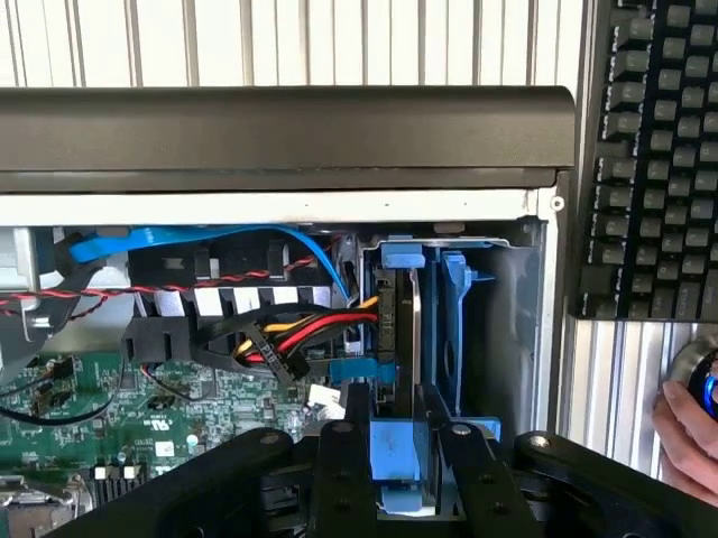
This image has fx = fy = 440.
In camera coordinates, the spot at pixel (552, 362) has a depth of 17.0 centimeters.
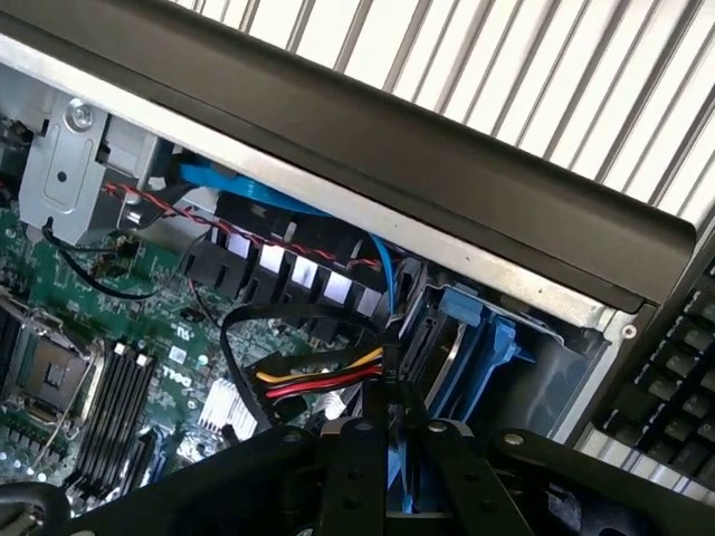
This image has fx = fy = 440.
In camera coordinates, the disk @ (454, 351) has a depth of 18.7 centimeters.
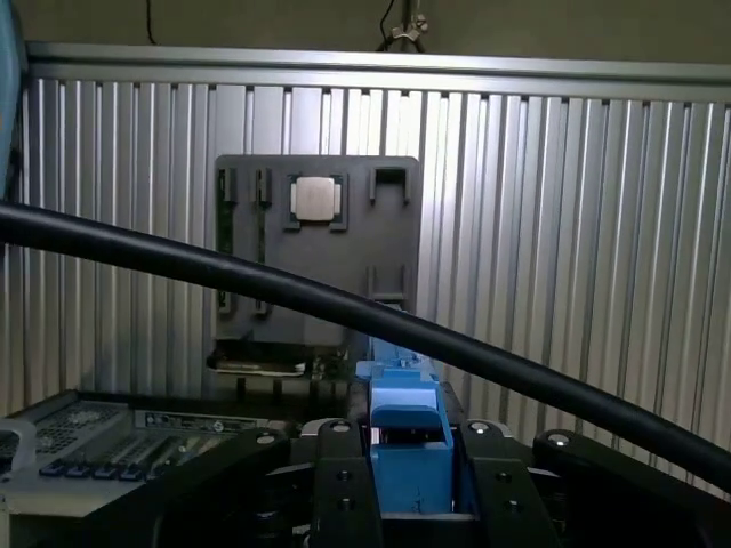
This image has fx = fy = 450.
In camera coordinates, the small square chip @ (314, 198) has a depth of 44.4 centimeters.
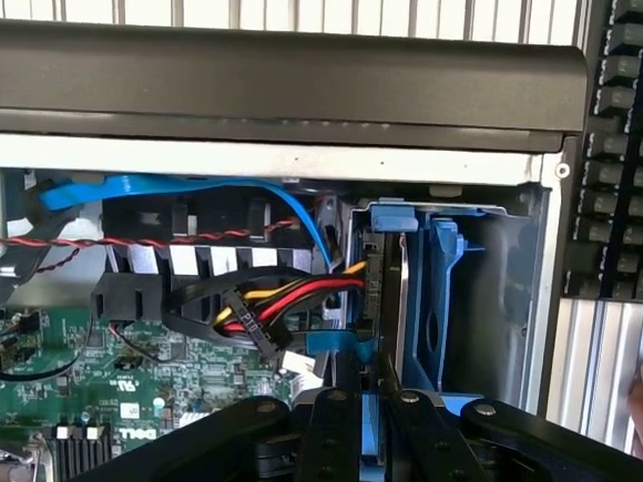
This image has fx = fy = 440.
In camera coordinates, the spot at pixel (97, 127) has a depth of 14.3 centimeters.
